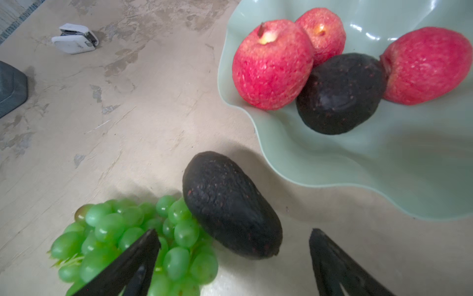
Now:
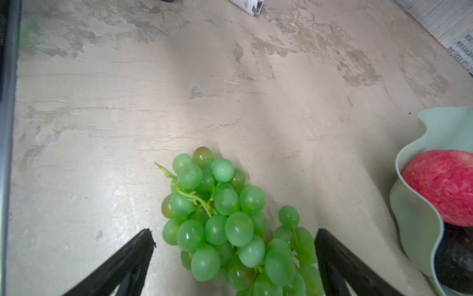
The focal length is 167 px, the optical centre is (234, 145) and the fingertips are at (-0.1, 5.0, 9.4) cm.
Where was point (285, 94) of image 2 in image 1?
[150, 93]
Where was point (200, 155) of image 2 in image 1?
[79, 214]
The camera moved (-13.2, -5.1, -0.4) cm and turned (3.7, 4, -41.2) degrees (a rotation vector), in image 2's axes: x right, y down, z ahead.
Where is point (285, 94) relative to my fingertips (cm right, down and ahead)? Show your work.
Match in image 1: (150, 93)
Lens distortion: small
Without the rotation = (150, 93) rotated by (-3.7, -4, 41.2) degrees = (191, 56)
Disparity in x = 191 - 285 = -94 px
Pixels from centre = 191 - 234 = -43 px
Depth = (focal length * move right - pixels from centre * move ahead) / disparity = (167 * (-13.2) - (-43) * (-0.4)) / (-94) = (-2204.4 - 17.2) / (-94) = -2221.6 / (-94) = 23.6 cm
Right of the camera ≈ 7.3 cm
Down from the camera ≈ -6.8 cm
Offset = (right, down, depth) - fingertips = (7.3, -6.8, 23.6) - (-0.1, 5.0, 9.4) = (7.4, -11.8, 14.2) cm
Between the fingers? no
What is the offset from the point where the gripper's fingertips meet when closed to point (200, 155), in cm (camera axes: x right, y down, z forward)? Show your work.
Match in image 1: (79, 214)
Lens distortion: small
Without the rotation = (79, 214) rotated by (-3.7, -4, 41.2) degrees = (43, 97)
Disparity in x = 43 - 200 = -157 px
Pixels from centre = 43 - 234 = -191 px
Depth = (focal length * move right - pixels from centre * move ahead) / disparity = (167 * (-13.2) - (-191) * (-0.4)) / (-157) = (-2204.4 - 76.4) / (-157) = -2280.8 / (-157) = 14.5 cm
Right of the camera ≈ -2.9 cm
Down from the camera ≈ 0.7 cm
Offset = (right, down, depth) - fingertips = (-2.9, 0.7, 14.5) - (-0.1, 5.0, 9.4) = (-2.8, -4.3, 5.1) cm
Between the fingers? no
